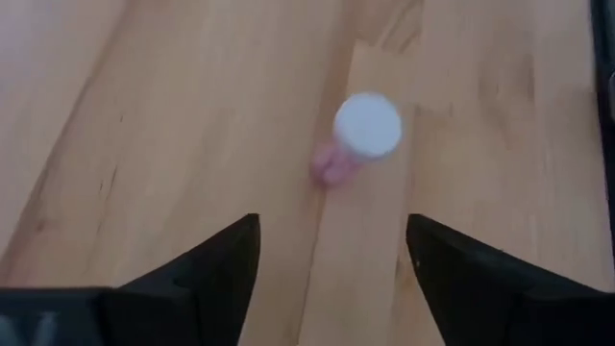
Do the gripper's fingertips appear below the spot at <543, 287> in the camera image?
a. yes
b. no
b
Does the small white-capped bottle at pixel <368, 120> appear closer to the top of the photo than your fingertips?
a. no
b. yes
b
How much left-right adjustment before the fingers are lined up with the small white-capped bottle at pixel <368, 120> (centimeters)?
1.3 centimeters right
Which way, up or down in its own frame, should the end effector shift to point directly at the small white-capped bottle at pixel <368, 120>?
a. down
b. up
b
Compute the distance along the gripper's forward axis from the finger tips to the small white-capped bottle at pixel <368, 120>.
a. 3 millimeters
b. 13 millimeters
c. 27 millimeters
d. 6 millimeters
c
